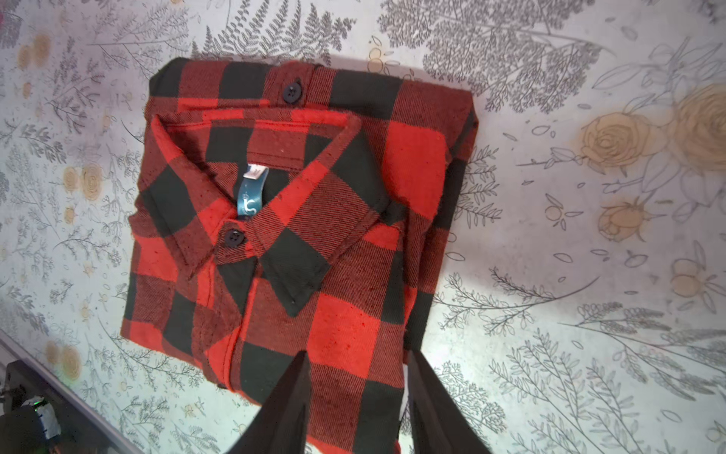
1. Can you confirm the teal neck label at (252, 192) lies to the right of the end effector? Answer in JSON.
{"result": false}
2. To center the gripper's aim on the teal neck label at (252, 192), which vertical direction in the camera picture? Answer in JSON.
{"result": "up"}
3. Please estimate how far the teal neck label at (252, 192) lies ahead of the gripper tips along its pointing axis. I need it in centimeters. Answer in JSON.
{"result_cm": 9.1}
